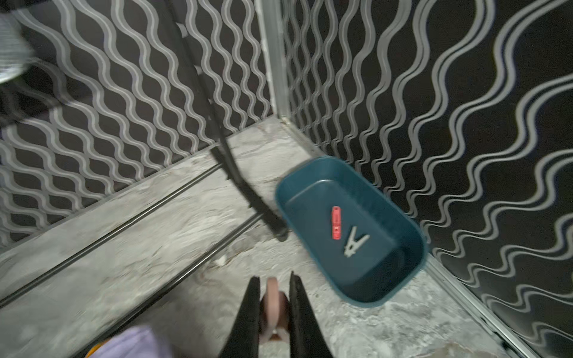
When you look at this picture and think about how far things are from the camera, which would you say is nearer, the whitish clothespin at (355, 244) or the spot at (273, 297)? -> spot at (273, 297)
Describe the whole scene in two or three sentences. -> A dark gripper reaches over a pale marbled surface, with a pinkish object between its fingers. Beyond it is a blue bin with two small items inside, one red and one whitish. Dark panels with wavy light lines form the walls behind, and dark rods cross the left side.
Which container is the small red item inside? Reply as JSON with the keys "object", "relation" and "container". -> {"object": "small red item", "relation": "in", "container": "blue bin"}
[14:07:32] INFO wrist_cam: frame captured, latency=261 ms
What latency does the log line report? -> 261 ms
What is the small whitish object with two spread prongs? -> A clothespin
At what distance from the camera does the red clothespin at (335, 223) appear in centimeters? -> 39.5
